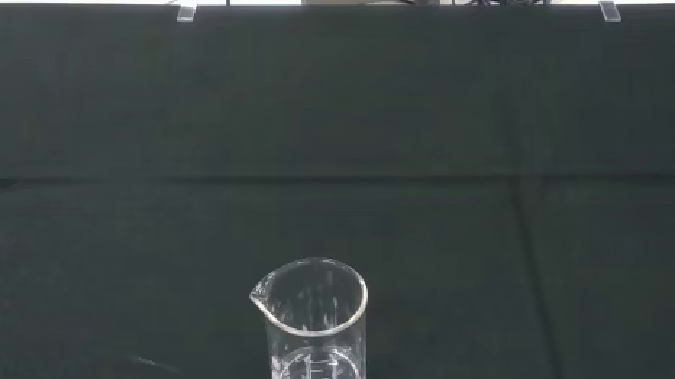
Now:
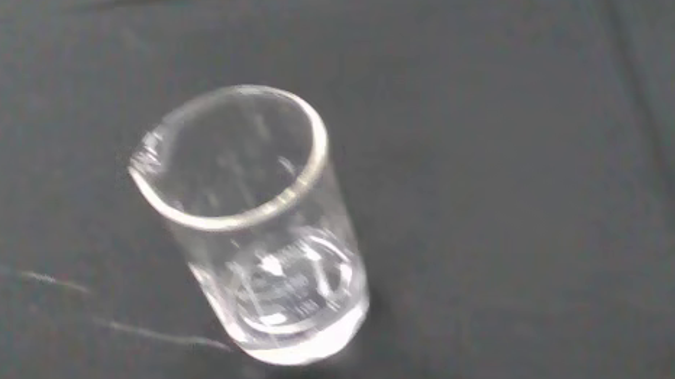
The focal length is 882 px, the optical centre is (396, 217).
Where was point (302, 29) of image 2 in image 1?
[321, 213]
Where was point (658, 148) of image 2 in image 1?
[546, 317]
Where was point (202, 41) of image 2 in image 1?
[252, 213]
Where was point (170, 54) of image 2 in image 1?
[230, 219]
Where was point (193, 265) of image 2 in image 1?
[272, 356]
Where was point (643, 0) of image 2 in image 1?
[543, 224]
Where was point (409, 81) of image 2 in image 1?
[393, 257]
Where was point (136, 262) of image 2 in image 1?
[212, 355]
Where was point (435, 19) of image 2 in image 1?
[410, 218]
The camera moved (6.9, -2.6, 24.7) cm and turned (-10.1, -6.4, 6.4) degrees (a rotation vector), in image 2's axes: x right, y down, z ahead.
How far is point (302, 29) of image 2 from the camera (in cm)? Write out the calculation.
Match in image 1: (321, 213)
Lens distortion: small
Without the rotation = (321, 213) rotated by (10.1, 6.4, -6.4) degrees = (411, 59)
Shift in x = 411 − 302 = 109 px
Pixels from centre = 411 − 396 = 15 px
Depth = (focal length × move right − pixels from centre × move ahead) / shift = (882 × 6.9 − 15 × 24.7) / 109 = (6085.8 − 370.5) / 109 = 5715.3 / 109 = 52.4 cm
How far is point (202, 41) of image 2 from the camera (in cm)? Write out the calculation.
Match in image 1: (252, 213)
Lens distortion: small
Without the rotation = (252, 213) rotated by (10.1, 6.4, -6.4) degrees = (342, 68)
Shift in x = 342 − 202 = 140 px
Pixels from centre = 342 − 396 = -54 px
Depth = (focal length × move right − pixels from centre × move ahead) / shift = (882 × 6.9 − (-54) × 24.7) / 140 = (6085.8 − (-1333.8)) / 140 = 7419.6 / 140 = 53.0 cm
